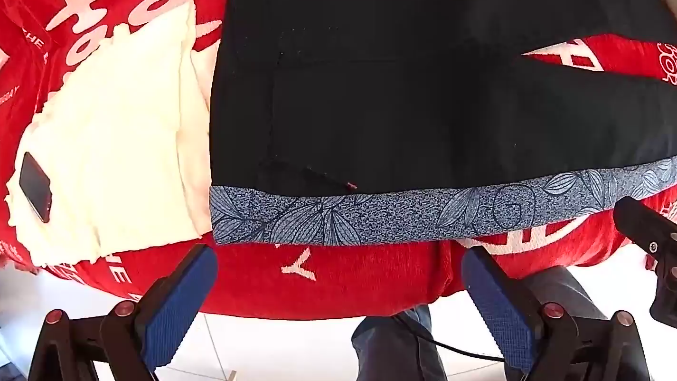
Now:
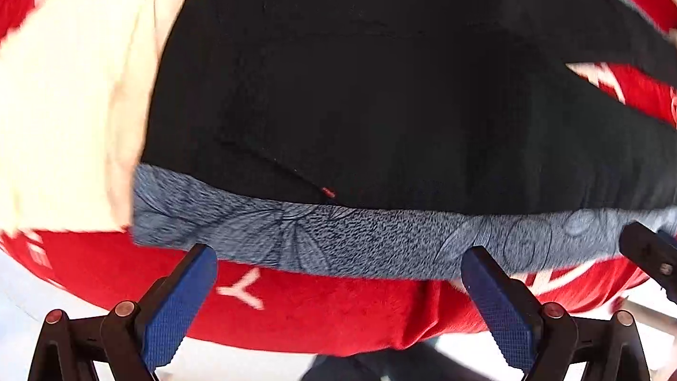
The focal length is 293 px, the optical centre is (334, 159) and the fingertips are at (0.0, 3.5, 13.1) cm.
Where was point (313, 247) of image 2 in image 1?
[346, 225]
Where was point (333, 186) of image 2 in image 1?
[354, 181]
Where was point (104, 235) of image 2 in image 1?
[185, 245]
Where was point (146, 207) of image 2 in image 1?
[223, 216]
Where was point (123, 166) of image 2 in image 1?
[197, 190]
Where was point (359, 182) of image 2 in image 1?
[372, 175]
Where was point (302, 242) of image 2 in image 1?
[338, 223]
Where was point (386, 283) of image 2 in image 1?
[405, 246]
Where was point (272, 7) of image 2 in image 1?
[287, 52]
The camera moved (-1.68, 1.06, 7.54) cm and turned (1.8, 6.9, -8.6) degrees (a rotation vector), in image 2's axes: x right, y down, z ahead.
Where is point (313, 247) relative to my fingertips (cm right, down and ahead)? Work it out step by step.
Same point in image 1: (346, 225)
Lens distortion: small
Corrected for the turn = (346, 225) rotated by (-1.8, -6.9, 8.6) degrees = (300, 233)
Shift in y = 233 - 247 = -14 px
Pixels from centre = 233 - 159 = 74 px
Depth = (focal length * move down - pixels from centre * move ahead) / shift = (293 * 1.06 - 74 * 7.54) / (-14) = (310.58 - 557.96) / (-14) = -247.38 / (-14) = 17.7 cm
Right of the camera: about -1.3 cm
Down from the camera: about 5.5 cm
From the fingertips = (right, down, depth) - fingertips = (-1.3, 5.5, 17.7) - (0.0, 3.5, 13.1) = (-1.3, 2.0, 4.6) cm
Between the fingers? no
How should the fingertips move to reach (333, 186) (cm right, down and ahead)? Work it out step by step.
Same point in image 1: (354, 181)
Lens distortion: small
Corrected for the turn = (354, 181) rotated by (-1.8, -6.9, 8.6) degrees = (315, 190)
Shift in x = 315 - 333 = -18 px
Pixels from centre = 315 - 334 = -19 px
Depth = (focal length * move right - pixels from centre * move ahead) / shift = (293 * (-1.68) - (-19) * 7.54) / (-18) = (-492.24 - (-143.26)) / (-18) = -348.98 / (-18) = 19.4 cm
Right of the camera = (x - centre x) * depth / focal length = (333 - 334) * 19.4 / 293 = -0.1 cm
Down from the camera = (y - centre y) * depth / focal length = (186 - 159) * 19.4 / 293 = 1.8 cm
From the fingertips = (right, down, depth) - fingertips = (-0.1, 1.8, 19.4) - (0.0, 3.5, 13.1) = (-0.1, -1.7, 6.3) cm
Between the fingers? no
